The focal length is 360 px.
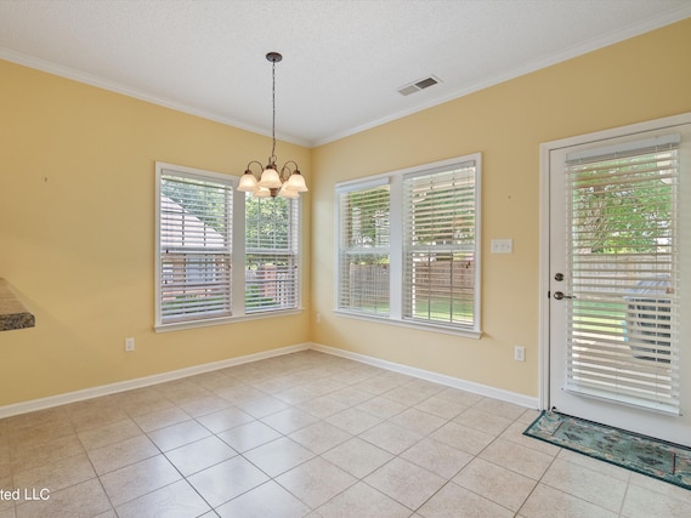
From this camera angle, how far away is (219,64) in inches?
119

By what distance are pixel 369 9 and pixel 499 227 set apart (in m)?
2.06

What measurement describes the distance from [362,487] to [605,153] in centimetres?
286

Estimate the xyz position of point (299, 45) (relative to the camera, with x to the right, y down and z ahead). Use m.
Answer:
(-0.36, -1.64, 2.76)

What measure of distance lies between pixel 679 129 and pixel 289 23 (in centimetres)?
275

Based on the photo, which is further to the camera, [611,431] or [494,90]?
[494,90]

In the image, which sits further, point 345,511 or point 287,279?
point 287,279

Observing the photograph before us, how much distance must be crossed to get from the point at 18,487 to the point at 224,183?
3.09 meters

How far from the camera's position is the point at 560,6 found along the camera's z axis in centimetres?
242

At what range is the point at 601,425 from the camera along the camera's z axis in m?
2.81

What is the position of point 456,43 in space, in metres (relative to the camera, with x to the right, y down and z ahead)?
(0.84, -1.65, 2.79)

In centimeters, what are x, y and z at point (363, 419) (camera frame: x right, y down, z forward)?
(14, 127, 288)

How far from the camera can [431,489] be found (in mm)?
2031

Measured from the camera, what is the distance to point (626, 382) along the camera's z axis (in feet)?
8.79

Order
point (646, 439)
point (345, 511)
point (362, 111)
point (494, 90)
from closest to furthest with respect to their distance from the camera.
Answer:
point (345, 511)
point (646, 439)
point (494, 90)
point (362, 111)

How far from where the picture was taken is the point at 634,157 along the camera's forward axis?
2672 millimetres

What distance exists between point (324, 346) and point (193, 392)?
6.40 ft

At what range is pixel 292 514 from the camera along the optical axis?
179cm

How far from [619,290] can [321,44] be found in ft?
9.44

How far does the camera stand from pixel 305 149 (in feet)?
16.6

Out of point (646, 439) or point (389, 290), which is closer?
point (646, 439)

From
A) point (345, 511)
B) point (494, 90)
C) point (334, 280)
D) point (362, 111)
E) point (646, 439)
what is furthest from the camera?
point (334, 280)

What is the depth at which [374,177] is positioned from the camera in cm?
428
